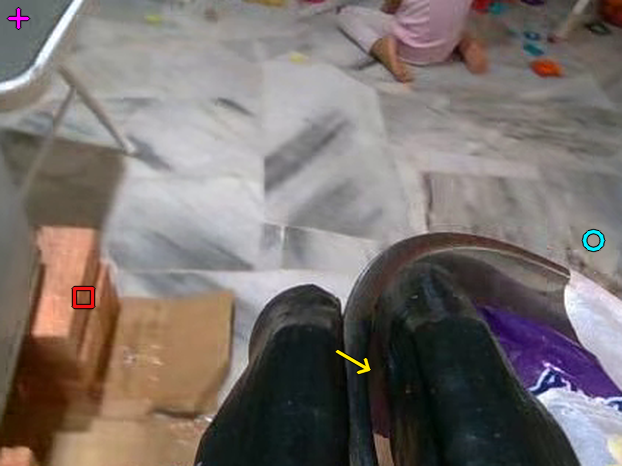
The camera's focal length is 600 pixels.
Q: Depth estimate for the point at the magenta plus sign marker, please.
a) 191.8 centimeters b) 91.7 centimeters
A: b
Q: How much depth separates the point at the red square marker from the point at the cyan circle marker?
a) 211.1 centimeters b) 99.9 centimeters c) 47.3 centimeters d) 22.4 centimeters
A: c
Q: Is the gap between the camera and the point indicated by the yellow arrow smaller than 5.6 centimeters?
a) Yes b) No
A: b
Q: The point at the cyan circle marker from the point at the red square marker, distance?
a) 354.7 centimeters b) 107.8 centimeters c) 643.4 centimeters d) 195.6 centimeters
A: b
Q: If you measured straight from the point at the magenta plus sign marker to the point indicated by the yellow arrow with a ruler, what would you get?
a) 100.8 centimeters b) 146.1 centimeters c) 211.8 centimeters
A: a
